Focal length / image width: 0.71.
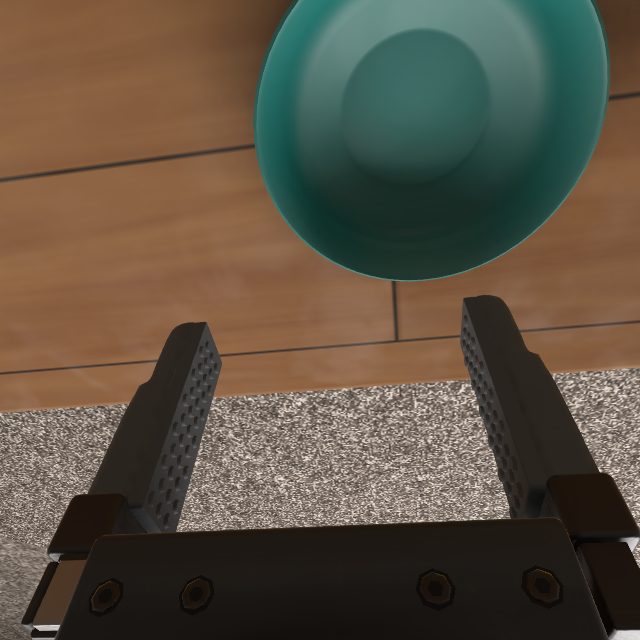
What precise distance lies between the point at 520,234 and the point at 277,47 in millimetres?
133

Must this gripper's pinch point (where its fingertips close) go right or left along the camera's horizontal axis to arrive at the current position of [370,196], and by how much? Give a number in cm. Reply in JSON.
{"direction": "right", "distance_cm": 2.2}

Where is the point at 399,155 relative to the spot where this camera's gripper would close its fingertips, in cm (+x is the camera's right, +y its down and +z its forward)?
(3.5, -8.5, 10.0)

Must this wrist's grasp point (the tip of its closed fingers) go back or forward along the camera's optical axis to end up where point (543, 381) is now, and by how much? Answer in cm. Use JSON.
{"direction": "back", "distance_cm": 3.6}

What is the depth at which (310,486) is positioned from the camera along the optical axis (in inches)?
74.13

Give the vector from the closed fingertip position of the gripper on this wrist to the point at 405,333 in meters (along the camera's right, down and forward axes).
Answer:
(0.053, 0.006, 0.181)

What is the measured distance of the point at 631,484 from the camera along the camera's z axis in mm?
1792

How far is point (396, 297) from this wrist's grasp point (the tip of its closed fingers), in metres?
0.170

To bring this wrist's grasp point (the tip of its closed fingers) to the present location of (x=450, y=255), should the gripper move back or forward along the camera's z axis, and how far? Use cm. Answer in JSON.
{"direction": "forward", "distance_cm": 10.3}

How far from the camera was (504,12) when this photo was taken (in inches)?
7.34

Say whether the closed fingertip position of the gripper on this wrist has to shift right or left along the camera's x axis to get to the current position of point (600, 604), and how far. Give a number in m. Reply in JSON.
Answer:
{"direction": "right", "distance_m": 0.035}

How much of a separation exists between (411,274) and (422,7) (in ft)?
0.372

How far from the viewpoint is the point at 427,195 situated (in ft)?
0.788

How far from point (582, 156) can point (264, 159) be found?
133 millimetres

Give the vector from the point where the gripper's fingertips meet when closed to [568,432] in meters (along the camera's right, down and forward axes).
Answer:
(0.041, 0.017, -0.046)

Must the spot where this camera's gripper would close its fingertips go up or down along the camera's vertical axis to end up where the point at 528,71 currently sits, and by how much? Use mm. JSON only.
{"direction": "up", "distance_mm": 110}

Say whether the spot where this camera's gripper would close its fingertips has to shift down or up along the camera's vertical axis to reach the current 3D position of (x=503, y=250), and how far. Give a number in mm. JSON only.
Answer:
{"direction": "up", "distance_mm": 36}

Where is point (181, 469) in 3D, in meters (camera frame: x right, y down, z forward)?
(-0.031, 0.034, 0.105)

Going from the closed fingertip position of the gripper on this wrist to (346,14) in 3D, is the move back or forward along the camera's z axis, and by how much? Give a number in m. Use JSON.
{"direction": "forward", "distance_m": 0.058}

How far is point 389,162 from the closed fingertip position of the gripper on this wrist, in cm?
13.5
